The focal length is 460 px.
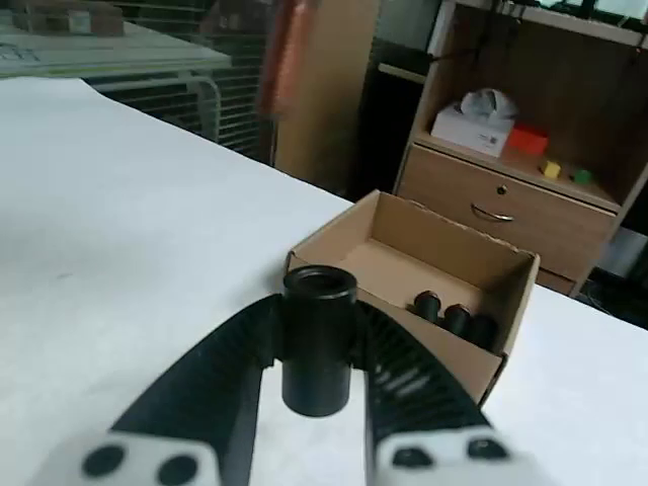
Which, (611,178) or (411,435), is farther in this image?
(611,178)

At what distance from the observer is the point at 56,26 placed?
91.6 cm

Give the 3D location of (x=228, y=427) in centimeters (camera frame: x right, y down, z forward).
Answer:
(-1.9, 3.3, 8.3)

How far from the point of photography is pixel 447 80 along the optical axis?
1.22 meters

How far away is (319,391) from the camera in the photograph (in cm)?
13.1

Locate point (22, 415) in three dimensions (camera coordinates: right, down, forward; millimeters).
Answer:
(-152, 84, 222)

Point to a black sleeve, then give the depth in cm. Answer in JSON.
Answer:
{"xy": [319, 304], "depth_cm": 12.1}

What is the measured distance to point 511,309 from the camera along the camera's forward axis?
33.2cm

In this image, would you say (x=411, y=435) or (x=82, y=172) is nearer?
(x=411, y=435)

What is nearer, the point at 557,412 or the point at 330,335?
the point at 330,335

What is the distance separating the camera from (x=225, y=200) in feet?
1.49

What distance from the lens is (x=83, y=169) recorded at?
0.45 metres

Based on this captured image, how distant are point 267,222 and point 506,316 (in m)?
0.23

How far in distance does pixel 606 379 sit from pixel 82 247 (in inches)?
15.95

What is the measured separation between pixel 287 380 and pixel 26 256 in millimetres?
275

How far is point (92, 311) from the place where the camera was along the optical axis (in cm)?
29.1

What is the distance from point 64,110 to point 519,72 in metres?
1.13

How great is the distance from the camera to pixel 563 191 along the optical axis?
1.06 metres
